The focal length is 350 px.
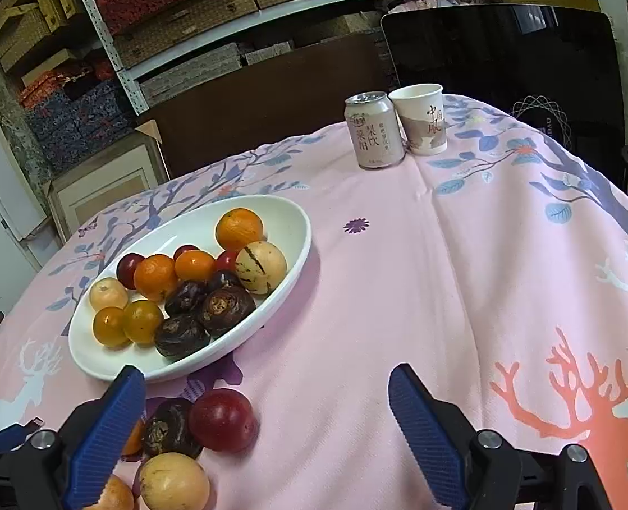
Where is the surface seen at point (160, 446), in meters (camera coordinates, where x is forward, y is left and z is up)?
(0.172, 0.091, -0.117)

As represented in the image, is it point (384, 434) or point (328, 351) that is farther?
point (328, 351)

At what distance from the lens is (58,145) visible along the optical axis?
1.216m

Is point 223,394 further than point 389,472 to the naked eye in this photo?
Yes

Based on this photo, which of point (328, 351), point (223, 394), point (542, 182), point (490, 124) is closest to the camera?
point (223, 394)

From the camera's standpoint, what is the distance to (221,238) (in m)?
0.324

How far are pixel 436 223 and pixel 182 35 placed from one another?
1113mm

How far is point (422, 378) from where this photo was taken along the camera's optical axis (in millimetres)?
189

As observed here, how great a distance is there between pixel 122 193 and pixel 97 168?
0.521 ft

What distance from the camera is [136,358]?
25.3 centimetres

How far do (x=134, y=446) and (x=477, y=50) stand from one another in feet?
4.029

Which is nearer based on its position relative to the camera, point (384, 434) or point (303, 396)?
point (384, 434)

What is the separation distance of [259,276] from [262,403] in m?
0.094

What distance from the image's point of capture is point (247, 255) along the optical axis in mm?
259

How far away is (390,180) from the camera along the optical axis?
400 mm

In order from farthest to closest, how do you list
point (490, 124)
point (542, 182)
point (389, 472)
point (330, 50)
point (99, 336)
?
point (330, 50), point (490, 124), point (542, 182), point (99, 336), point (389, 472)

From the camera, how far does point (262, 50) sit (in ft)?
3.442

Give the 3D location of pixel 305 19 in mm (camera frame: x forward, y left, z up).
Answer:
(1048, 3, 856)

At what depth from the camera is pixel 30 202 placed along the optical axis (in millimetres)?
1161

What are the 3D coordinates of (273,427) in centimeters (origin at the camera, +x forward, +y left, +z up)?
(18.9, 2.2, -10.3)

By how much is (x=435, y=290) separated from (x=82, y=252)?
0.568 m

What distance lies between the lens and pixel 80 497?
0.051 m

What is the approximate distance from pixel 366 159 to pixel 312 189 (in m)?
0.081
